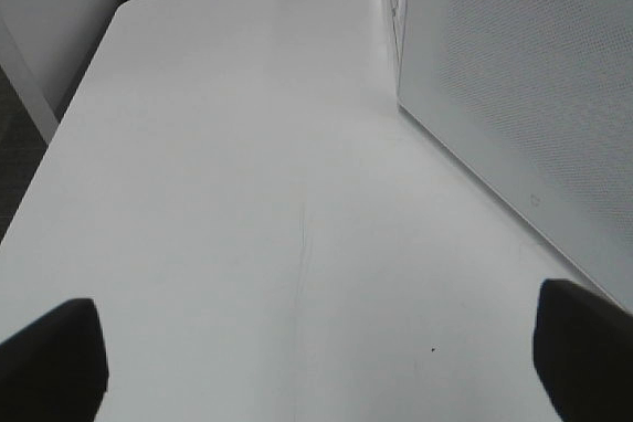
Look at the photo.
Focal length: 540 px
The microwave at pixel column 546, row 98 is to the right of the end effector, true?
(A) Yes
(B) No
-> A
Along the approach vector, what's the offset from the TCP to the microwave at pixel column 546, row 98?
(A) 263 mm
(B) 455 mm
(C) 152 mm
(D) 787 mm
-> A
